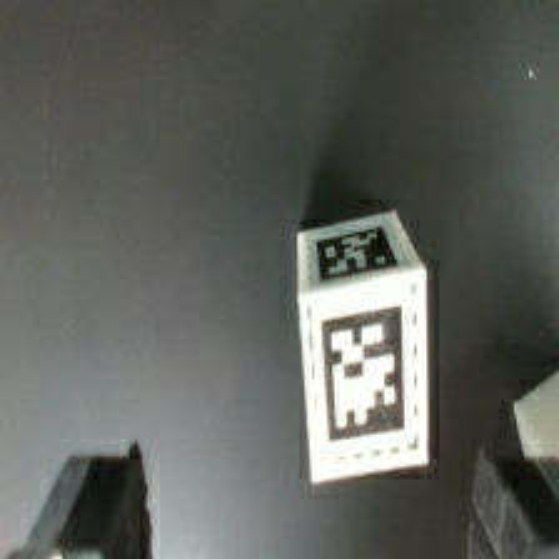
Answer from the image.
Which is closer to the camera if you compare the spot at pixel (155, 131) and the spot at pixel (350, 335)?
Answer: spot at pixel (350, 335)
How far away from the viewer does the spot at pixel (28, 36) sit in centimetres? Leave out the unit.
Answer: 11.4
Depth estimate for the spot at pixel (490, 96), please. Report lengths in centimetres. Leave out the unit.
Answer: 11.5
